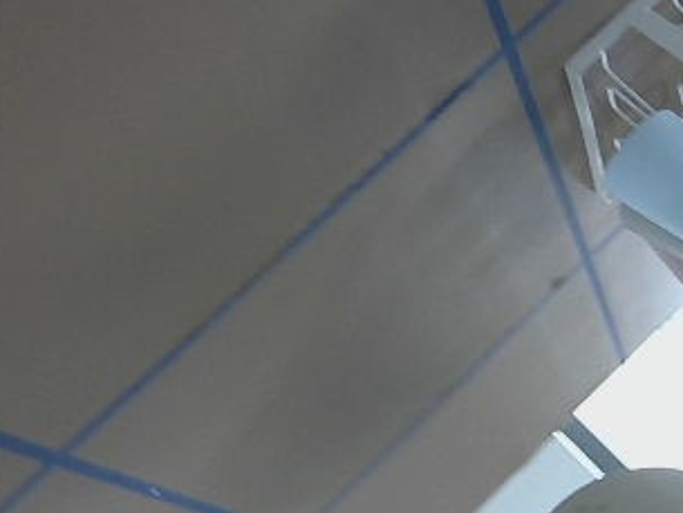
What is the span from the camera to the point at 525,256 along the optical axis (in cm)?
93.6

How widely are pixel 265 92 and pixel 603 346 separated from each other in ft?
2.606

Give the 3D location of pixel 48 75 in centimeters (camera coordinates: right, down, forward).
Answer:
(-13.1, -8.2, 47.9)

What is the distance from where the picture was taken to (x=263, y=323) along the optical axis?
0.730 metres

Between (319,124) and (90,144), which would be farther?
(319,124)

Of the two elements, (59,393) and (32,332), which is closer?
(32,332)

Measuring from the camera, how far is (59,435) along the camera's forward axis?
668mm

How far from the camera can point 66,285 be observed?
1.905 feet

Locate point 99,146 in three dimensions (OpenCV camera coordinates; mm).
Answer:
(-118, -54, 527)

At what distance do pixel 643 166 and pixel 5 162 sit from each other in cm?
43.2

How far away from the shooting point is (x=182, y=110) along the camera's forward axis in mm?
546

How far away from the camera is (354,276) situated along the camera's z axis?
0.768 m

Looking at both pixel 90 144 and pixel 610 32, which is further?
pixel 610 32

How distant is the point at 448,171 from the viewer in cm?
75.5

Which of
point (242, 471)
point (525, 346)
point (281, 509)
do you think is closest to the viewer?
point (242, 471)

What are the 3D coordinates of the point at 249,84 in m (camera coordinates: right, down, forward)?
(-0.049, -0.093, 0.563)

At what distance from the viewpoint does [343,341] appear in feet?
2.702

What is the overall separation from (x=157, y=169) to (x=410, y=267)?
0.300 metres

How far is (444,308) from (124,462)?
0.302 metres

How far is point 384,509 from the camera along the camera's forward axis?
3.688 feet

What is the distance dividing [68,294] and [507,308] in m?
0.503

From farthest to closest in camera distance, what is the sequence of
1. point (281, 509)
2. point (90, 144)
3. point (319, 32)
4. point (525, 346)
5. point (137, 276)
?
point (525, 346), point (281, 509), point (137, 276), point (319, 32), point (90, 144)

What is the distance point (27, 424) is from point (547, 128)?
0.432m
